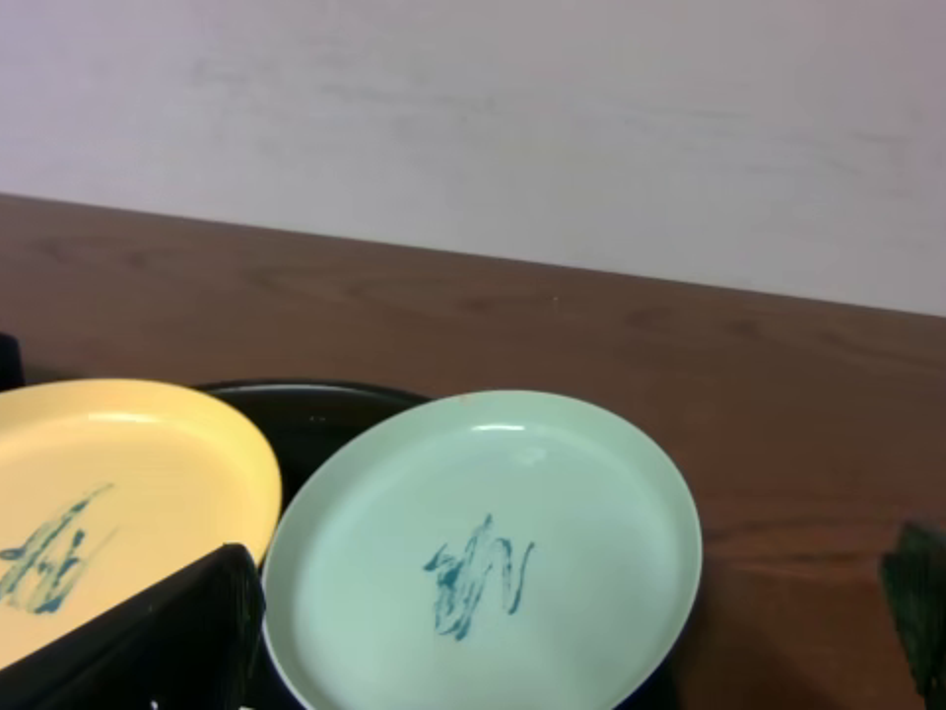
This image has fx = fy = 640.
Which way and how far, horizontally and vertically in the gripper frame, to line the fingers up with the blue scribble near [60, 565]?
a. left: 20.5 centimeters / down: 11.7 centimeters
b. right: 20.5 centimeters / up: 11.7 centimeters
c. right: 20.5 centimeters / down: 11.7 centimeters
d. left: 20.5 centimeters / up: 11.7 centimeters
a. left: 20.5 centimeters / down: 11.7 centimeters
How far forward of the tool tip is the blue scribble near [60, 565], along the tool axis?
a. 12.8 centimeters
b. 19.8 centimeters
a. 12.8 centimeters
